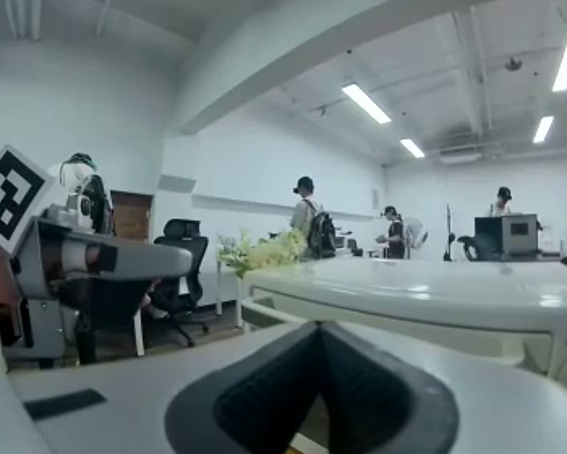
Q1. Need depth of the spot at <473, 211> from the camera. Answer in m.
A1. 4.20 metres

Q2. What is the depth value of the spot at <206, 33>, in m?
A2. 2.20 metres

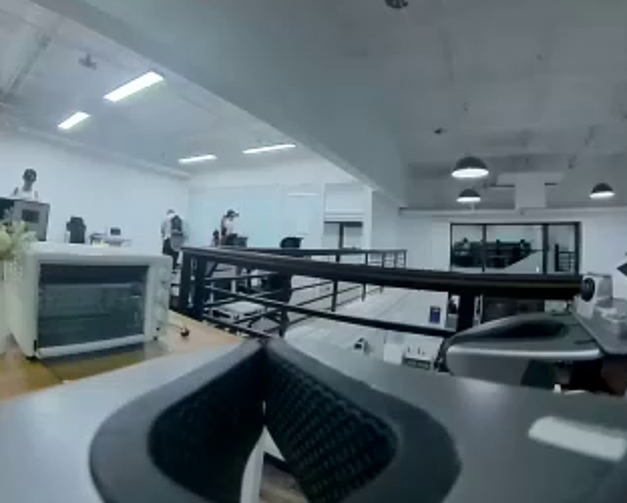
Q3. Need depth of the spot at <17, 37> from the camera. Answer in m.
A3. 2.09 metres

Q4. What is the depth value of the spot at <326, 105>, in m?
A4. 3.03 metres

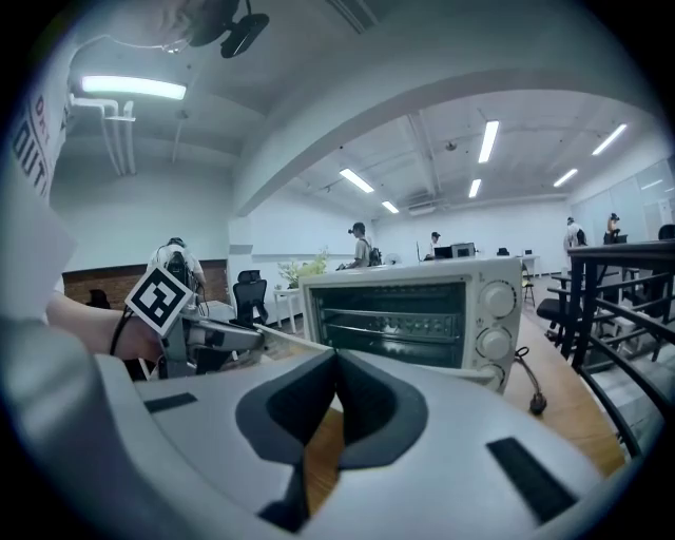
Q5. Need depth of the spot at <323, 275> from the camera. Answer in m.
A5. 0.34 metres

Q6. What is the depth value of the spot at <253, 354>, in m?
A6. 0.21 metres

